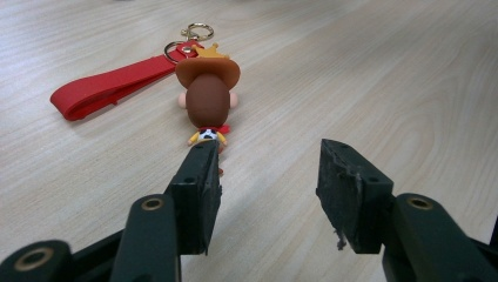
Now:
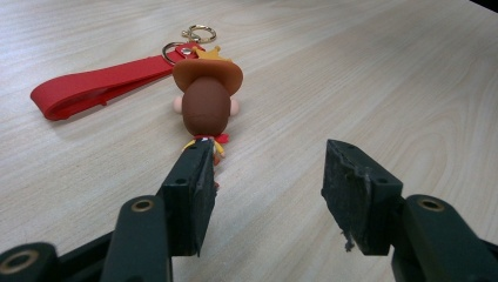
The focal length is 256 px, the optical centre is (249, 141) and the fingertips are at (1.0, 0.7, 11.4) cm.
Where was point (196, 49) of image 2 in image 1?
[196, 47]
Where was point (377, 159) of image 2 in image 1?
[368, 141]
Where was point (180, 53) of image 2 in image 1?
[181, 52]
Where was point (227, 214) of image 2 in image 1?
[231, 196]
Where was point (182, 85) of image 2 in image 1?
[185, 82]
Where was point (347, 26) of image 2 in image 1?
[339, 15]
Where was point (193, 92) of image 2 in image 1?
[195, 88]
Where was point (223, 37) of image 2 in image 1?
[220, 33]
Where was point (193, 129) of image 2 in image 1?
[197, 122]
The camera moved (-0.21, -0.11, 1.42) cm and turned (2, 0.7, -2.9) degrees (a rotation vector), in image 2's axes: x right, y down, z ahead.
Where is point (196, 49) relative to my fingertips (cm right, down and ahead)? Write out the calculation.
Same point in image 1: (196, 47)
Lens distortion: small
Without the rotation = (196, 47) rotated by (-2, -0.7, 2.9) degrees = (198, 54)
Shift in y = 54 - 49 = 5 px, too small to triangulate
Depth by eye ≈ 17.9 cm
Right of the camera = (x - centre x) * depth / focal length = (196 - 249) * 17.9 / 256 = -3.7 cm
Down from the camera = (y - centre y) * depth / focal length = (49 - 141) * 17.9 / 256 = -6.4 cm
From the fingertips = (right, down, depth) - fingertips = (-3.7, -6.4, 17.9) - (1.0, 0.7, 11.4) = (-4.7, -7.1, 6.5) cm
Is that point where the fingertips would close? no
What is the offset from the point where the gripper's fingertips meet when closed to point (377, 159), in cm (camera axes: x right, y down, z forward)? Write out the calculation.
Same point in image 1: (368, 141)
Lens distortion: small
Without the rotation = (368, 141) rotated by (-2, -0.7, 2.9) degrees = (364, 156)
Shift in x = 364 - 377 = -13 px
Pixels from centre = 364 - 249 = 115 px
Depth = (focal length * move right - pixels from centre * move ahead) / shift = (256 * (-0.21) - 115 * 1.42) / (-13) = (-53.76 - 163.3) / (-13) = -217.06 / (-13) = 16.7 cm
Right of the camera = (x - centre x) * depth / focal length = (377 - 249) * 16.7 / 256 = 8.3 cm
Down from the camera = (y - centre y) * depth / focal length = (159 - 141) * 16.7 / 256 = 1.2 cm
From the fingertips = (right, down, depth) - fingertips = (8.3, 1.2, 16.7) - (1.0, 0.7, 11.4) = (7.3, 0.5, 5.3) cm
Is that point where the fingertips would close? no
